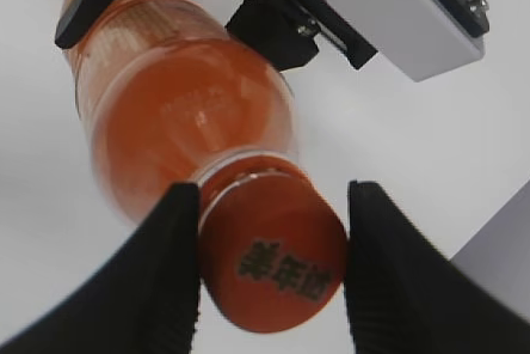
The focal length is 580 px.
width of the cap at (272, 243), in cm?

2.8cm

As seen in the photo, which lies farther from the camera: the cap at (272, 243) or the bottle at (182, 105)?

The bottle

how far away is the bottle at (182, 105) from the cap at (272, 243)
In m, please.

0.060m

